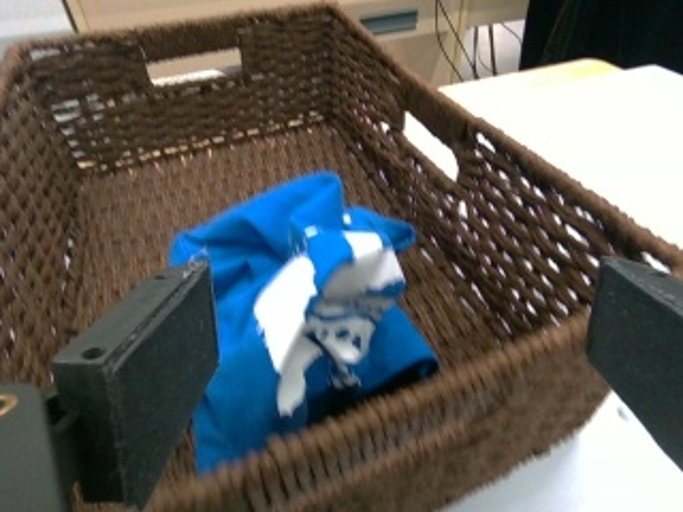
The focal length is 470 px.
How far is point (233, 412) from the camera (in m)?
0.19
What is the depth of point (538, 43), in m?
1.51
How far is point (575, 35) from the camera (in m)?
1.42
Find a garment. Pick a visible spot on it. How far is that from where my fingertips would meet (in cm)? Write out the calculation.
Where the fingertips would meet: pixel (394, 286), depth ≈ 11.4 cm
Garment: pixel (321, 340), depth ≈ 21.1 cm
Forward = object depth − fingertip depth = 21.1 − 11.4 = 9.7 cm
Right of the fingertips ≈ -2.5 cm
Down from the fingertips ≈ 3.1 cm
Straight-line distance = √(forward² + right² + down²) = √(9.7² + (-2.5)² + 3.1²) = 10.5 cm
